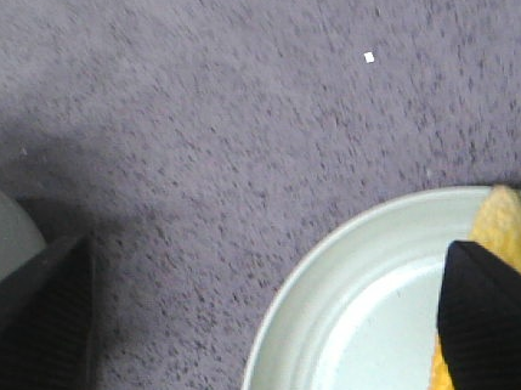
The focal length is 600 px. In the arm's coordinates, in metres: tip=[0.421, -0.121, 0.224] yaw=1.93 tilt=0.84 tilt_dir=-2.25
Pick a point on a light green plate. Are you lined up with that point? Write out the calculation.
Light green plate: pixel (341, 351)
Going straight down, the gripper lands at: (454, 317)
Offset right in the picture ~ -0.048 m
Offset up in the picture ~ -0.015 m
Picture right, in the arm's axes = (cos(yaw), sin(yaw)) = (cos(1.93), sin(1.93)) = (-0.352, 0.936)
Picture up, in the arm's axes = (-sin(yaw), cos(yaw)) = (-0.936, -0.352)
Move = offset right * picture right + offset up * picture up = -0.048 * (-0.352, 0.936) + (-0.015) * (-0.936, -0.352) = (0.031, -0.040) m
New position = tip + move = (0.421, -0.121) + (0.031, -0.040) = (0.452, -0.161) m
Distance to move = sqrt(0.031**2 + (-0.040)**2) = 0.051 m
Lined up (within 0.02 m)? 0.051 >= 0.02, so no
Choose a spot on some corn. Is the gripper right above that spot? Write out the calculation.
Corn: pixel (502, 230)
Going straight down, the gripper lands at: (454, 317)
Offset right in the picture ~ 0.028 m
Offset up in the picture ~ 0.029 m
Picture right, in the arm's axes = (cos(yaw), sin(yaw)) = (cos(1.93), sin(1.93)) = (-0.352, 0.936)
Picture up, in the arm's axes = (-sin(yaw), cos(yaw)) = (-0.936, -0.352)
Move = offset right * picture right + offset up * picture up = 0.028 * (-0.352, 0.936) + 0.029 * (-0.936, -0.352) = (-0.037, 0.016) m
New position = tip + move = (0.421, -0.121) + (-0.037, 0.016) = (0.384, -0.105) m
Distance to move = sqrt((-0.037)**2 + 0.016**2) = 0.040 m
Lined up (within 0.02 m)? 0.040 >= 0.02, so no
